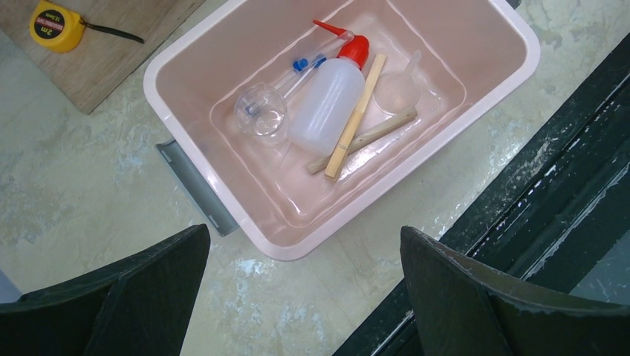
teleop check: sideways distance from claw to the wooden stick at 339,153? right by 3.1 centimeters
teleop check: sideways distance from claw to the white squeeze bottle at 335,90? right by 2.5 centimeters
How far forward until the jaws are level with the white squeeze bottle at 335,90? around 23.5 centimeters
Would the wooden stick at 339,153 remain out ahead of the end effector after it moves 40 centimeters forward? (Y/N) N
